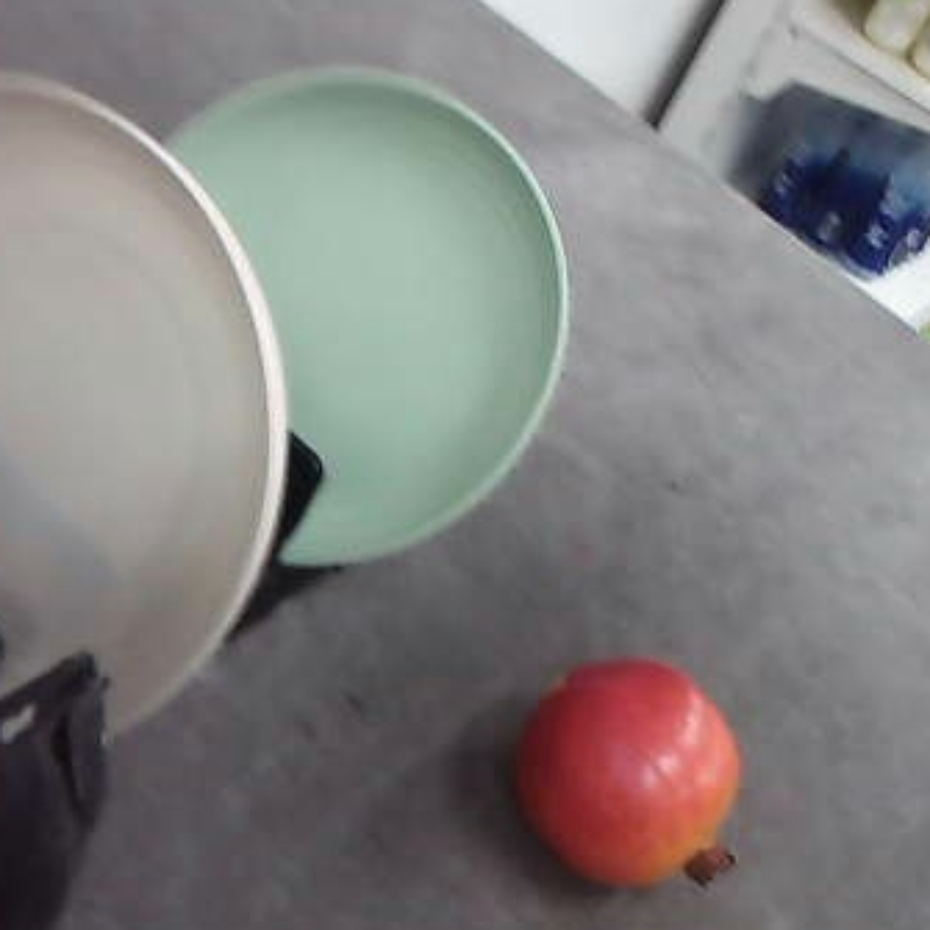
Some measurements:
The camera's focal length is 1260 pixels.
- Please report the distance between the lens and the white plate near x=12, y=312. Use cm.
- It's about 40.9 cm away.
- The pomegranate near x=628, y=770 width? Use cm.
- It's about 8.3 cm across.
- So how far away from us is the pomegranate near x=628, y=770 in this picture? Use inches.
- Around 17.6 in.
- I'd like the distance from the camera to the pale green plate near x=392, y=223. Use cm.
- 53.5 cm, roughly.
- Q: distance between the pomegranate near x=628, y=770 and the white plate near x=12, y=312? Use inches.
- ~10.2 in
